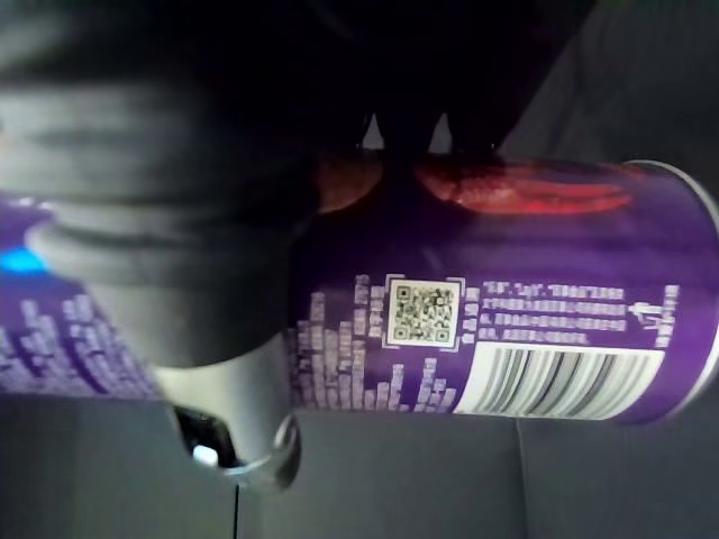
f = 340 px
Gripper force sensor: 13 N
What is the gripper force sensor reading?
13 N
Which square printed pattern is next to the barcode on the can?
A QR code.
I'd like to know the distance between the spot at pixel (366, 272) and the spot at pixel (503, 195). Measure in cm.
Around 3.6 centimetres
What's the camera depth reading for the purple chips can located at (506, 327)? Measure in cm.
Around 7.3 centimetres
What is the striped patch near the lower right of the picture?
It is a barcode.
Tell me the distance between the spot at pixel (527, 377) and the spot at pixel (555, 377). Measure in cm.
Around 0.6 centimetres
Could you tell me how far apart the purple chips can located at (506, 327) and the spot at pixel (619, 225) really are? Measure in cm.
Around 3.4 centimetres
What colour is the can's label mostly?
The label is mostly purple.
